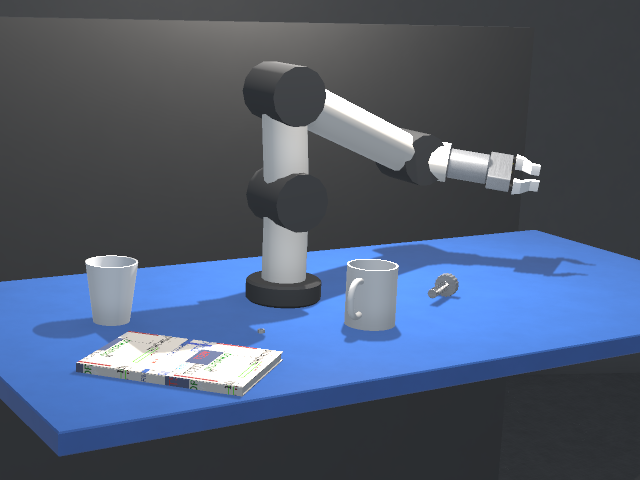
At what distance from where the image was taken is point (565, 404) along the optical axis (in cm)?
430.2

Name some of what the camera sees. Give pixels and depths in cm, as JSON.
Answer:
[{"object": "bolt", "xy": [444, 286], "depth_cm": 199.9}, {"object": "mug", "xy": [371, 294], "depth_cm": 180.0}]

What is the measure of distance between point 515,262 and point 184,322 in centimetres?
75.8

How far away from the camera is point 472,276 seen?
2.174m

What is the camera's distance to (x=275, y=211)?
1876mm

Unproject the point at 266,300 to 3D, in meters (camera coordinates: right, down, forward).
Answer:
(-0.085, 0.096, 1.911)

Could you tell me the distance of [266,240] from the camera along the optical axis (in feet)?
6.322

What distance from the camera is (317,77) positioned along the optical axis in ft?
6.094

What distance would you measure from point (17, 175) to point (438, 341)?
30.71 inches

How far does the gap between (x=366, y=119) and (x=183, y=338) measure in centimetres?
55.1

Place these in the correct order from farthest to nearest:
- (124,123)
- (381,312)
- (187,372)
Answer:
(124,123), (381,312), (187,372)

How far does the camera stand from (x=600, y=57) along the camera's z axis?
4.385 metres

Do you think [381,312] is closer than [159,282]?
Yes

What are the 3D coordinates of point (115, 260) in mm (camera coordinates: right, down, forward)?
(-308, 31, 1820)

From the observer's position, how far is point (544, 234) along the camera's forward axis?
2.569 meters

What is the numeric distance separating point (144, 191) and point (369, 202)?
0.497 m

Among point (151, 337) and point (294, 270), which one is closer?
point (151, 337)

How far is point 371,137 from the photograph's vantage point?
2.050 m
